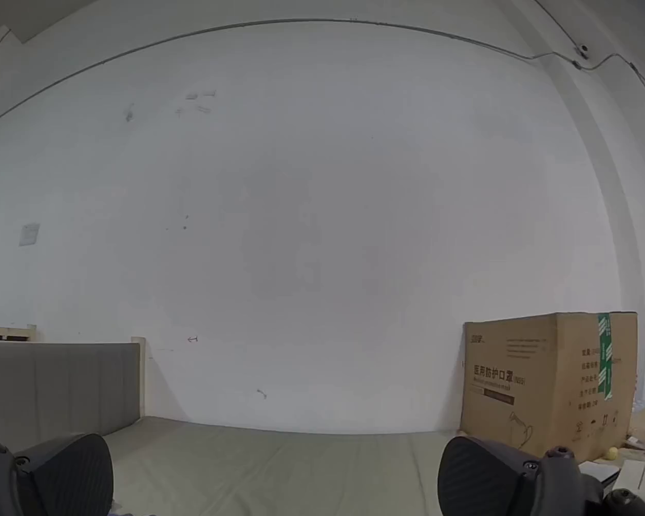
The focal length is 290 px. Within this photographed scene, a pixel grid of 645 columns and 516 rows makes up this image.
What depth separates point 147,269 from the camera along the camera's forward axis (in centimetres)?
127.4

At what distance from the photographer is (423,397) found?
1.166 metres

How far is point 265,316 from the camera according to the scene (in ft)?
4.067

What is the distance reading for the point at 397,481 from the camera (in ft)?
2.140

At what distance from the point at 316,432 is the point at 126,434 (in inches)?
31.31

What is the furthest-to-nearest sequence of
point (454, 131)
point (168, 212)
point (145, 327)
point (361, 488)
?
1. point (454, 131)
2. point (168, 212)
3. point (145, 327)
4. point (361, 488)

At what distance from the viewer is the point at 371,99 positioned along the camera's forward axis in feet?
5.197

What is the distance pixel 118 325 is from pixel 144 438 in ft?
2.102

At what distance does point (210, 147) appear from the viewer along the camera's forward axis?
1.469 metres

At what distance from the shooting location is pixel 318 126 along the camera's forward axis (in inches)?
59.68

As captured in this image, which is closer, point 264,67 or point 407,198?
point 407,198

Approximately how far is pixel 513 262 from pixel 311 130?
126.3 cm

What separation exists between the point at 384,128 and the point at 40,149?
2.538 metres

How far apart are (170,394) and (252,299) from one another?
607 mm

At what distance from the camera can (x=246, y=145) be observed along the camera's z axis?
147.3 cm

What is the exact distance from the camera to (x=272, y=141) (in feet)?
4.857

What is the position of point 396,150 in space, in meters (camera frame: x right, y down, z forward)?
(0.402, -0.578, 1.486)

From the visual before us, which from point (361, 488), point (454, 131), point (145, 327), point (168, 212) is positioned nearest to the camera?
point (361, 488)

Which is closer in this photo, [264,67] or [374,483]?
[374,483]

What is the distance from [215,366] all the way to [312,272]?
0.612 m

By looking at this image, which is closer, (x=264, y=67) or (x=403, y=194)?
(x=403, y=194)

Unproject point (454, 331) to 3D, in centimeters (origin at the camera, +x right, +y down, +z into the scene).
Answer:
(62.2, 32.1, 124.8)

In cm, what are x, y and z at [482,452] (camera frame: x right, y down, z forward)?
(4.8, 5.1, 6.2)
